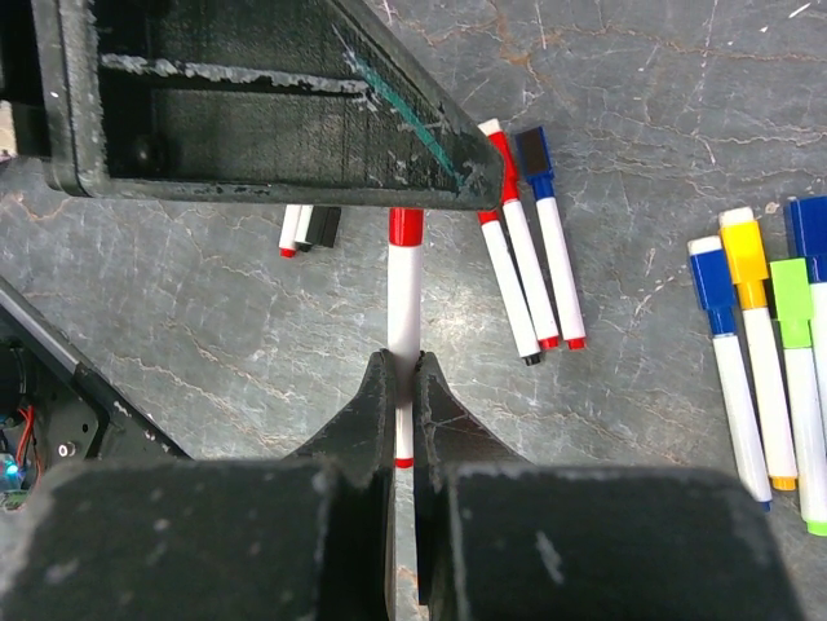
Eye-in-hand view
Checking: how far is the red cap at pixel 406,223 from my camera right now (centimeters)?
12.8 centimeters.
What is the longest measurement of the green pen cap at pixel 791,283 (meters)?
0.034 meters.
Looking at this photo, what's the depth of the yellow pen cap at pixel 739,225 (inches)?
7.9 inches.
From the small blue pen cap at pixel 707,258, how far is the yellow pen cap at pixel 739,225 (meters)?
0.017 meters.
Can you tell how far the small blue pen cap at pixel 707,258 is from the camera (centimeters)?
20.6 centimeters.
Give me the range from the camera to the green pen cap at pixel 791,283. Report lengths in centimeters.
19.4 centimeters.
